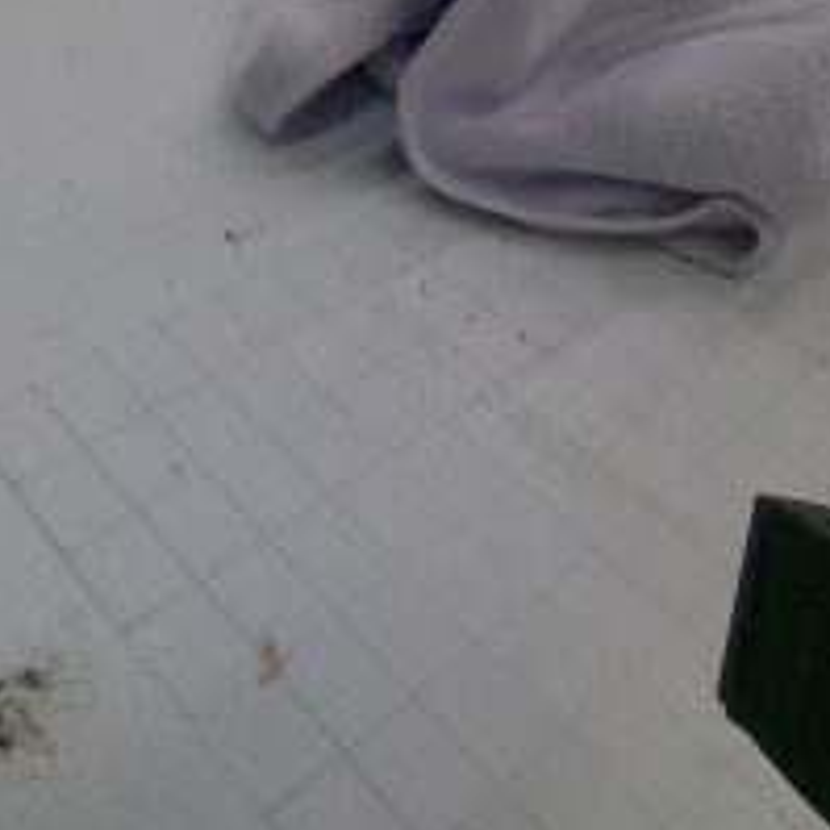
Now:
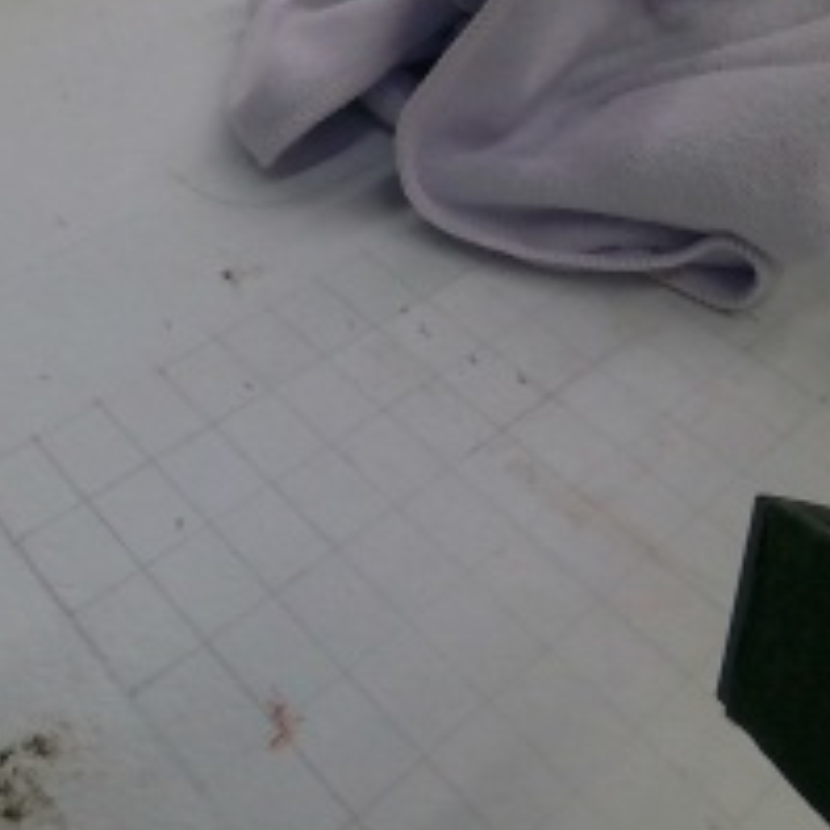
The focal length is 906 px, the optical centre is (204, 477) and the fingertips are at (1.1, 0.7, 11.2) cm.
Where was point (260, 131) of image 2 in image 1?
[263, 96]
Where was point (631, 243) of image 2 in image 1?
[632, 206]
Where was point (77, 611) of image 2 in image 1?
[71, 551]
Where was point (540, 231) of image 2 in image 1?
[541, 194]
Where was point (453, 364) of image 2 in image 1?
[452, 322]
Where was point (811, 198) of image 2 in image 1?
[813, 156]
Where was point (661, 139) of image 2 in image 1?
[662, 99]
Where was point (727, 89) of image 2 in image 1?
[730, 49]
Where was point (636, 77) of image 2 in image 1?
[637, 42]
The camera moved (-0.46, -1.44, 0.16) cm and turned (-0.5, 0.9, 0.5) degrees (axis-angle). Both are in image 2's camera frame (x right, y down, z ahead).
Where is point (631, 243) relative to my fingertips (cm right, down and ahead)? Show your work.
Match in image 1: (632, 206)
Lens distortion: small
Corrected for the turn = (632, 206) rotated by (0.5, -0.9, -0.5) degrees = (613, 196)
Shift in y = 196 − 243 = -47 px
Pixels from centre = 196 − 477 = -281 px
Depth = (focal length × move down − pixels from centre × move ahead) / shift = (906 × (-1.44) − (-281) × 0.16) / (-47) = (-1304.64 − (-44.96)) / (-47) = -1259.68 / (-47) = 26.8 cm
Right of the camera = (x − centre x) × depth / focal length = (631 − 204) × 26.8 / 906 = 12.6 cm
Down from the camera = (y − centre y) × depth / focal length = (243 − 477) × 26.8 / 906 = -6.9 cm
From the fingertips = (right, down, depth) − fingertips = (12.6, -6.9, 26.8) − (1.1, 0.7, 11.2) = (11.5, -7.6, 15.6) cm
Between the fingers? no
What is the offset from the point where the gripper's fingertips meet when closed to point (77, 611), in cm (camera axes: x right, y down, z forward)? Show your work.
Match in image 1: (71, 551)
Lens distortion: small
Corrected for the turn = (71, 551) rotated by (0.5, -0.9, -0.5) degrees = (57, 544)
Shift in y = 544 − 611 = -67 px
Pixels from centre = 544 − 477 = 67 px
Depth = (focal length × move down − pixels from centre × move ahead) / shift = (906 × (-1.44) − 67 × 0.16) / (-67) = (-1304.64 − 10.72) / (-67) = -1315.36 / (-67) = 19.6 cm
Right of the camera = (x − centre x) × depth / focal length = (77 − 204) × 19.6 / 906 = -2.7 cm
Down from the camera = (y − centre y) × depth / focal length = (611 − 477) × 19.6 / 906 = 2.9 cm
From the fingertips = (right, down, depth) − fingertips = (-2.7, 2.9, 19.6) − (1.1, 0.7, 11.2) = (-3.8, 2.2, 8.4) cm
Between the fingers? no
